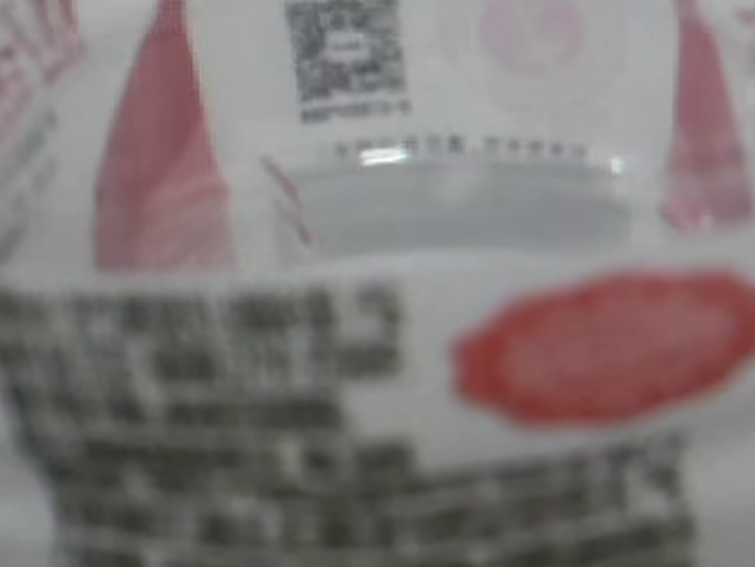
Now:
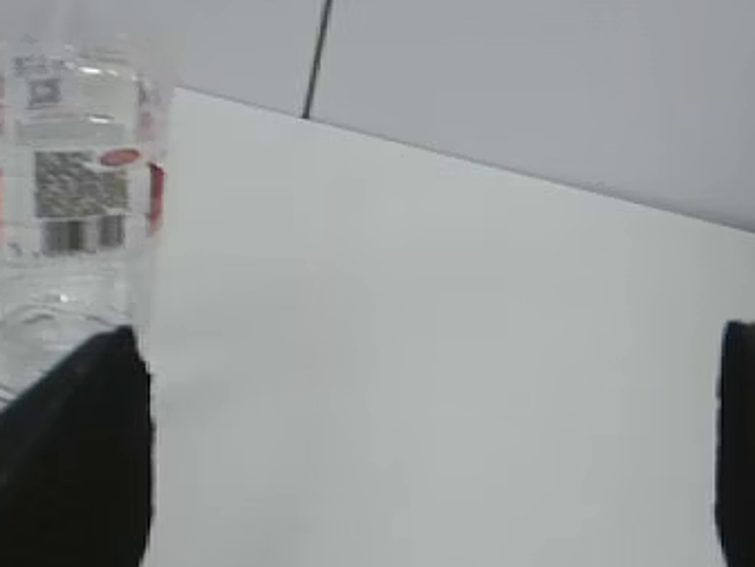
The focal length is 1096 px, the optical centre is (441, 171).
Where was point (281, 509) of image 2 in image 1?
out of view
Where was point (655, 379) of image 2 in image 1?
out of view
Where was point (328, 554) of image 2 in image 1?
out of view
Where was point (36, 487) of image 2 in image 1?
on the gripper
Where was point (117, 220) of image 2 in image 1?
out of view
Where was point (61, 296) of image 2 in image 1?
out of view
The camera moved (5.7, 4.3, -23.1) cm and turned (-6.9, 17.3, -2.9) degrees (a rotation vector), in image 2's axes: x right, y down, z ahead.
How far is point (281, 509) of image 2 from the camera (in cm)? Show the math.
Same point in image 1: out of view, so can't triangulate
Depth by eye ~ 42.8 cm
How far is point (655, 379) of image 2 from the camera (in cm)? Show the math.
Same point in image 1: out of view, so can't triangulate
Depth by eye ~ 53.5 cm
